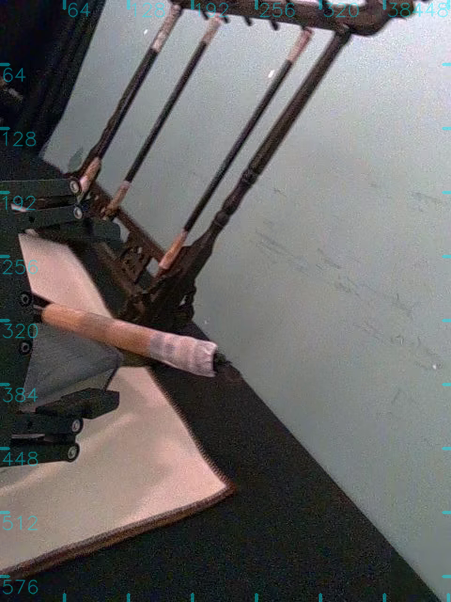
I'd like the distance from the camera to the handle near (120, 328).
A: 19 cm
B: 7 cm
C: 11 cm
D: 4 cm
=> A
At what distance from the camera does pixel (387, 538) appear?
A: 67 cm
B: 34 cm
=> B
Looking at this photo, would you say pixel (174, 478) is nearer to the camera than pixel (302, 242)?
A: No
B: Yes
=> B
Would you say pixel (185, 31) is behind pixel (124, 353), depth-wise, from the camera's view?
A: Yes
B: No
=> A
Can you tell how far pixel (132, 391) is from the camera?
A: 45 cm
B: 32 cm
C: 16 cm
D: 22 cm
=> B
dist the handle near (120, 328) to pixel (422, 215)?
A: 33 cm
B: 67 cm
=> A
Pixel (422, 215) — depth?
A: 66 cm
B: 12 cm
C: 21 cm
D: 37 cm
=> D
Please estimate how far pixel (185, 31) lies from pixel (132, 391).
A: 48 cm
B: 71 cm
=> B
